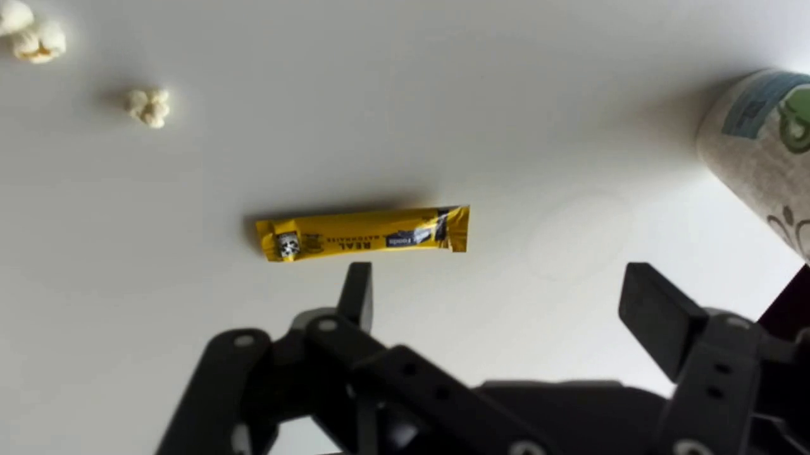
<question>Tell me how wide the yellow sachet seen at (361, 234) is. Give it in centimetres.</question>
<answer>about 2.1 cm</answer>
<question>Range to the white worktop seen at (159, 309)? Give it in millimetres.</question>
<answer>about 261 mm</answer>
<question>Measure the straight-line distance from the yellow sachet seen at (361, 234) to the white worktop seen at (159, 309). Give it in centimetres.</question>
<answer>about 12.6 cm</answer>
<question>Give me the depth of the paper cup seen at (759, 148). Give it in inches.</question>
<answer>about 8.4 in</answer>
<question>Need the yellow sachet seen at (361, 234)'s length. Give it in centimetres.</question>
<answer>about 10.7 cm</answer>
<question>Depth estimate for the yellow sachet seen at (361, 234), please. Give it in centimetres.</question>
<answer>about 23.7 cm</answer>
